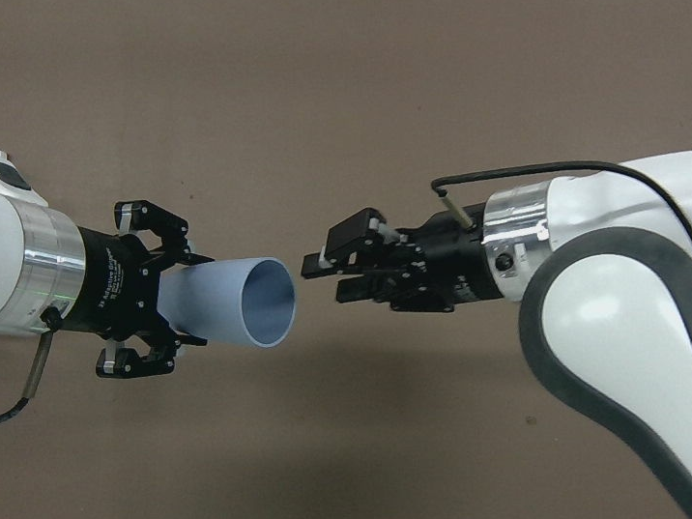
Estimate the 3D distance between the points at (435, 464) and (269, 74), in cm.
55.4
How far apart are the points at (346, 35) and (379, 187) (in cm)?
21.3
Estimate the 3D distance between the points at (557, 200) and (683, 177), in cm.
8.0
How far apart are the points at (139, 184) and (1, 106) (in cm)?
21.9
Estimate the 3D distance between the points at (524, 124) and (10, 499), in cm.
80.7
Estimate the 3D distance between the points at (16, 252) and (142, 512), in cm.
54.1
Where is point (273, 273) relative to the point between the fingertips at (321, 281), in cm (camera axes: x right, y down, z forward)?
-4.4, -0.8, 0.5
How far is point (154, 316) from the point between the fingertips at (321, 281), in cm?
14.3
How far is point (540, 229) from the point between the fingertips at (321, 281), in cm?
22.7
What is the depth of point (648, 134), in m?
0.871
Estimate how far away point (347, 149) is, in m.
0.872
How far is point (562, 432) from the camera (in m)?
0.837
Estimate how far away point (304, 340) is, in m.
0.843
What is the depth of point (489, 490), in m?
0.831
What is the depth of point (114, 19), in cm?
87.8
